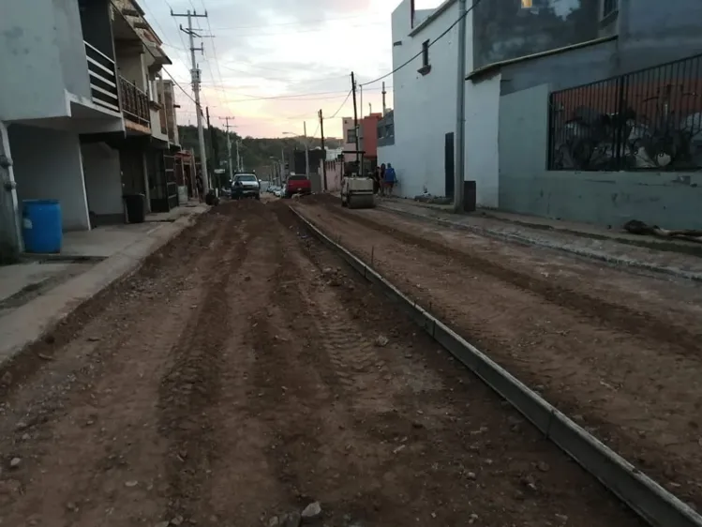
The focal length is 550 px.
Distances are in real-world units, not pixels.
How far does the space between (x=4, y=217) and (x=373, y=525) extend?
10.7 meters

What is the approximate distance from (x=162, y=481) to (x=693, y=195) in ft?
37.4

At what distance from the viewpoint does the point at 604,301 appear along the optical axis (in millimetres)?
6868

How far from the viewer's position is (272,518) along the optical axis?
2.87 metres

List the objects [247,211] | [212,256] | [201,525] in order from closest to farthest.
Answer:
1. [201,525]
2. [212,256]
3. [247,211]

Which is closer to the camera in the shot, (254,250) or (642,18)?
(254,250)

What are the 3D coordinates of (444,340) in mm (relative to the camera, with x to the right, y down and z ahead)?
(930, 767, 5409)

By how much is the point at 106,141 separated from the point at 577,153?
15.0 meters

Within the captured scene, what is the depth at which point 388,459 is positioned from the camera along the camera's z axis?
11.1 ft

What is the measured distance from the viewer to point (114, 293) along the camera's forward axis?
27.6 ft

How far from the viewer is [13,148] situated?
564 inches

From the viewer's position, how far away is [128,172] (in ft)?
73.3

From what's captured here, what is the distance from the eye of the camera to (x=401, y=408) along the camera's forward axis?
4.09 metres

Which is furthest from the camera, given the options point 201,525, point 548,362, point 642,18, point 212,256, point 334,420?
point 642,18

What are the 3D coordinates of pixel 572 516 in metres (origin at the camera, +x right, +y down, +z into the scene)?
(1.14, 1.30, 2.81)

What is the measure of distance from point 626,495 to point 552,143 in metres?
15.4

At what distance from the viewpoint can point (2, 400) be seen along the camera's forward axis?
445cm

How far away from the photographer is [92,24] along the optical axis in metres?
15.7

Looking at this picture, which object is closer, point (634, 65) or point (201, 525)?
point (201, 525)

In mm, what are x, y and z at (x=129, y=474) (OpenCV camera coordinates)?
(-1339, 1274, 3304)

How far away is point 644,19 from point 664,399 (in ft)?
59.4

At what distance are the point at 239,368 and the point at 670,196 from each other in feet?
34.2

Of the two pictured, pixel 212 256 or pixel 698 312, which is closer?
pixel 698 312
